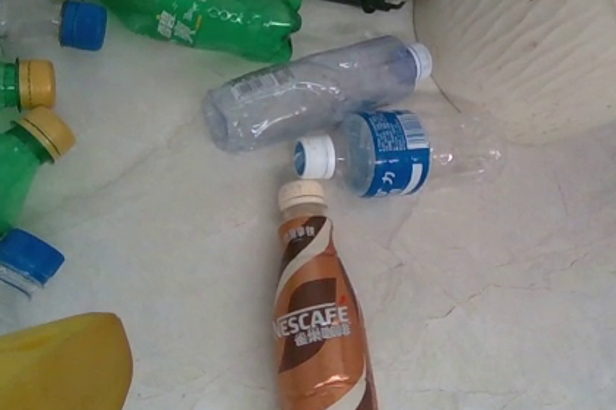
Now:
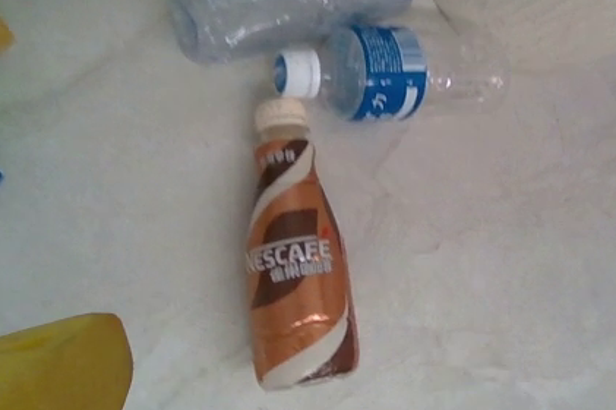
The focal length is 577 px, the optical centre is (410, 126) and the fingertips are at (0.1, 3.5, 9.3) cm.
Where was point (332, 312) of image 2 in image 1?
[351, 372]
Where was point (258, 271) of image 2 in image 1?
[283, 337]
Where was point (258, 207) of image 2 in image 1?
[283, 278]
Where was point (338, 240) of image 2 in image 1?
[356, 306]
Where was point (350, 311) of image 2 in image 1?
[368, 371]
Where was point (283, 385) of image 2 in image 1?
out of view
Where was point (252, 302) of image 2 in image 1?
[279, 367]
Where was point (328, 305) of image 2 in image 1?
[348, 366]
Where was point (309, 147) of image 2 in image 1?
[327, 222]
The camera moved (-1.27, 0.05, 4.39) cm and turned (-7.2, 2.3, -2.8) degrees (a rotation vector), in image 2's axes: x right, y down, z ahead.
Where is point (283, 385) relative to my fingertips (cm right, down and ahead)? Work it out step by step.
Same point in image 1: out of view, so can't triangulate
Depth ≈ 29.4 cm
Right of the camera = (x − centre x) × depth ÷ focal length = (283 − 410) × 29.4 ÷ 577 = -6.5 cm
Down from the camera = (y − centre y) × depth ÷ focal length = (385 − 126) × 29.4 ÷ 577 = 13.2 cm
From the fingertips = (right, down, depth) − fingertips = (-6.5, 13.2, 29.4) − (0.1, 3.5, 9.3) = (-6.6, 9.7, 20.1) cm
Between the fingers? no
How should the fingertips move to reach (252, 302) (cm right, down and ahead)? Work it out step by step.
Same point in image 1: (279, 367)
Lens distortion: small
Corrected for the turn = (279, 367) rotated by (7.2, -2.3, 2.8) degrees = (251, 281)
Shift in y = 281 − 302 = -21 px
Pixels from centre = 281 − 126 = 155 px
Depth = (focal length × move down − pixels from centre × move ahead) ÷ shift = (577 × 0.05 − 155 × 4.39) ÷ (-21) = (28.85 − 680.45) ÷ (-21) = -651.6 ÷ (-21) = 31.0 cm
Right of the camera = (x − centre x) × depth ÷ focal length = (252 − 410) × 31.0 ÷ 577 = -8.5 cm
Down from the camera = (y − centre y) × depth ÷ focal length = (302 − 126) × 31.0 ÷ 577 = 9.5 cm
From the fingertips = (right, down, depth) − fingertips = (-8.5, 9.5, 31.0) − (0.1, 3.5, 9.3) = (-8.6, 6.0, 21.7) cm
Between the fingers? no
